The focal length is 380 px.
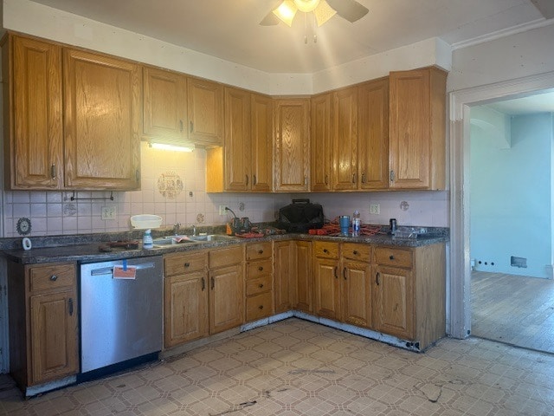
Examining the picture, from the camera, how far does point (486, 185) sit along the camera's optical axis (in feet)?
20.6

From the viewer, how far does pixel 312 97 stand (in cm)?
417

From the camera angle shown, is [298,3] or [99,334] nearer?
[298,3]

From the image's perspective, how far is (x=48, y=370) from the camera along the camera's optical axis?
2.42 meters

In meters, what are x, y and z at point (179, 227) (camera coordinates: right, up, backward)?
(-0.94, -0.19, -3.65)

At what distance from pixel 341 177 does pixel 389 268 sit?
112cm

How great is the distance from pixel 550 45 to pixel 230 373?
345 cm

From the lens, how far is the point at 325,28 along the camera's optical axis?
3.00 metres

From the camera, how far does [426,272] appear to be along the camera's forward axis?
3.18 metres

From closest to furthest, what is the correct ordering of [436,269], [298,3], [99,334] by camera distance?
[298,3], [99,334], [436,269]

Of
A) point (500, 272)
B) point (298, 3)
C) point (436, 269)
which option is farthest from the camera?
point (500, 272)

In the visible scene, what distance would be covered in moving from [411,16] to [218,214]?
99.5 inches

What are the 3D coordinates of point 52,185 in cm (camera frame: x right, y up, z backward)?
(-159, 16, -268)

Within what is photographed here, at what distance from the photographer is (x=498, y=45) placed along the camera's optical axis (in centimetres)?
314

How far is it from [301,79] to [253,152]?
3.27 ft

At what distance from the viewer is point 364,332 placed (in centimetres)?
344

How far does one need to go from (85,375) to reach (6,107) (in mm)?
1946

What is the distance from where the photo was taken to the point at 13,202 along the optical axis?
2766mm

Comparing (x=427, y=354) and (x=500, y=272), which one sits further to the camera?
(x=500, y=272)

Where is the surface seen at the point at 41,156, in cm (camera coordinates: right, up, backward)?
(-164, 36, -263)

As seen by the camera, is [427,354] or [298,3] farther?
[427,354]

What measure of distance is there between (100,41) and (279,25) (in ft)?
4.51

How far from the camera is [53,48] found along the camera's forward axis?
2.68 m
